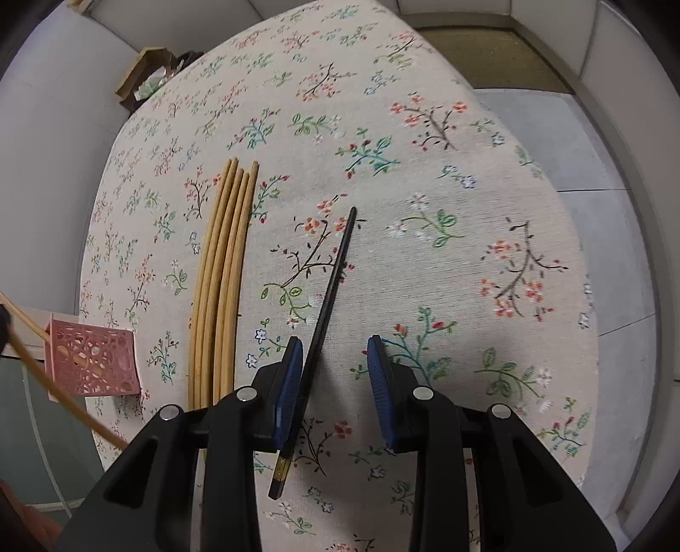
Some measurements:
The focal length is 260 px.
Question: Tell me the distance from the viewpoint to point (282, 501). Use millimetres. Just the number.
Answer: 132

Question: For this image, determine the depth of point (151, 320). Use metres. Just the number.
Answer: 0.202

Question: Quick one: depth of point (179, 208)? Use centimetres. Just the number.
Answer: 21.3

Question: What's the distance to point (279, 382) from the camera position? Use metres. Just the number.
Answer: 0.086

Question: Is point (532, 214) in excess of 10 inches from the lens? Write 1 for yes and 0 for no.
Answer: 0

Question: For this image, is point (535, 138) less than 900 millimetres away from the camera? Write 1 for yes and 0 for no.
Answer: 1

